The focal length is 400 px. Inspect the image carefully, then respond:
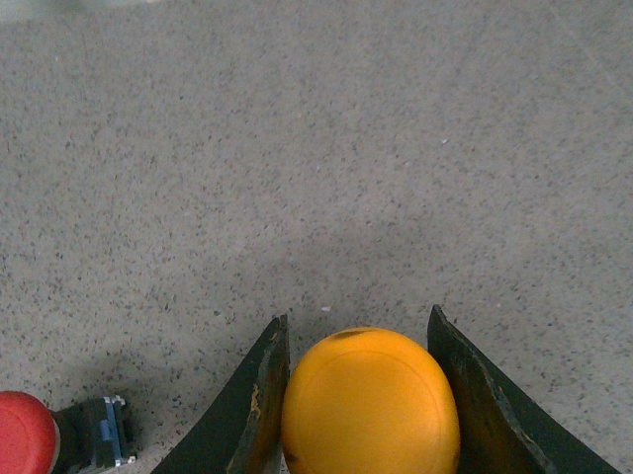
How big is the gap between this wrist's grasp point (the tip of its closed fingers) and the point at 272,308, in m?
0.121

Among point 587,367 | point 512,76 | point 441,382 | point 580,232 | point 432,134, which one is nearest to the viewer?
point 441,382

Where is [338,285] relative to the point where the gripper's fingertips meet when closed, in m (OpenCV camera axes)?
(0.004, 0.003, 0.124)

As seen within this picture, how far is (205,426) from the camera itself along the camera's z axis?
6.4 cm

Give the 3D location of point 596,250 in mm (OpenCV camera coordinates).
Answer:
(173, 5, 241)

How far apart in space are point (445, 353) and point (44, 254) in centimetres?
23.2

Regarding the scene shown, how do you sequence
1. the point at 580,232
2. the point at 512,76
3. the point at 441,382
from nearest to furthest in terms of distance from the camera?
1. the point at 441,382
2. the point at 580,232
3. the point at 512,76

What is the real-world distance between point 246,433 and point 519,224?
0.771 feet

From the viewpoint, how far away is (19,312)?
0.209 meters

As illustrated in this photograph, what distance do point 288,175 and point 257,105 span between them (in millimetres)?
66

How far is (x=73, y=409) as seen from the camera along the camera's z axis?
0.154 meters

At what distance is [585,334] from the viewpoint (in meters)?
0.217

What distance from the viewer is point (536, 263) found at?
0.774 ft

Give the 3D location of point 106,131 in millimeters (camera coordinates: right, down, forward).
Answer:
(-143, -76, 267)

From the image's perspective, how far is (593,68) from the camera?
0.317 m

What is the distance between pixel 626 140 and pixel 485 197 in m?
0.126

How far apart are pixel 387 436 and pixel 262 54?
0.304 meters

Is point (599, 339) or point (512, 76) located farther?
point (512, 76)

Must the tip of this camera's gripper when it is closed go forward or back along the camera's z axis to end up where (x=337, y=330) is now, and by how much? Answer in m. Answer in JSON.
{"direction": "forward", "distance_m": 0.112}

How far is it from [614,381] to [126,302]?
0.265 meters

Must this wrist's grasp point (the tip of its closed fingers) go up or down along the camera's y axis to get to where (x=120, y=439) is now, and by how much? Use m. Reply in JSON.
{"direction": "down", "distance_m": 0.063}

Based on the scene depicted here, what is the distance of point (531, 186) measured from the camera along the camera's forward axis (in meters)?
0.261

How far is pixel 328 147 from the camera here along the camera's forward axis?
0.270 meters

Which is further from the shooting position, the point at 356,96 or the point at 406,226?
the point at 356,96

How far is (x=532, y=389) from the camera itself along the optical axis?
8.00 inches

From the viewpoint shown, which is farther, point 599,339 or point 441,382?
point 599,339

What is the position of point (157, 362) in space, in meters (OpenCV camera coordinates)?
(-0.081, 0.061, 0.200)
